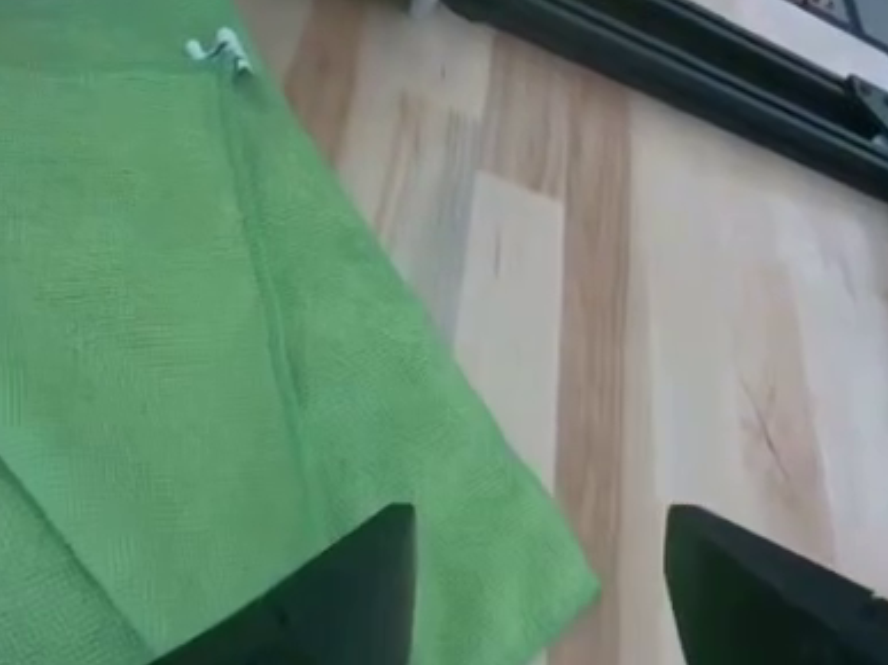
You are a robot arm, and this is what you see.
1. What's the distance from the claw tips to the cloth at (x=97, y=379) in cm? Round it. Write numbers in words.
seventeen centimetres
